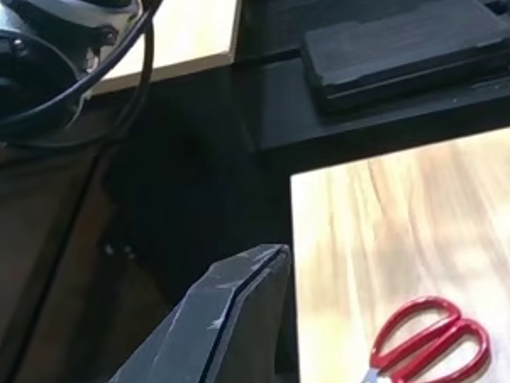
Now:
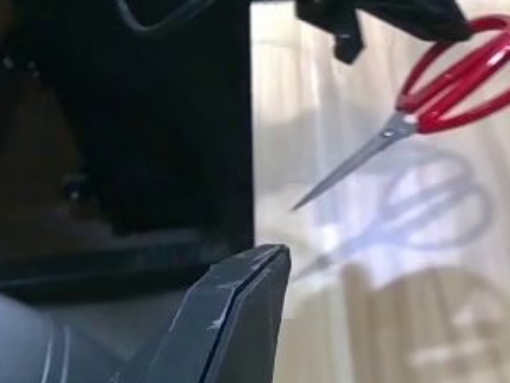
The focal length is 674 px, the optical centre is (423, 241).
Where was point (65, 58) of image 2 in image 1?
[152, 241]
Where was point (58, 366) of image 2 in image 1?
out of view
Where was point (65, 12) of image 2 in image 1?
[149, 203]
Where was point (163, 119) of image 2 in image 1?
hidden
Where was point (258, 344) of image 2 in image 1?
on the gripper
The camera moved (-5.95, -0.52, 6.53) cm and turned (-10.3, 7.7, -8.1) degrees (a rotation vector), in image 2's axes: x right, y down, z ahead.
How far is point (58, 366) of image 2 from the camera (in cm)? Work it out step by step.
Same point in image 1: out of view, so can't triangulate
Estimated depth ≈ 42.1 cm
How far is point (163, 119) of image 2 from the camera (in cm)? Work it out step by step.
Same point in image 1: hidden, so can't triangulate
Estimated depth ≈ 99.3 cm
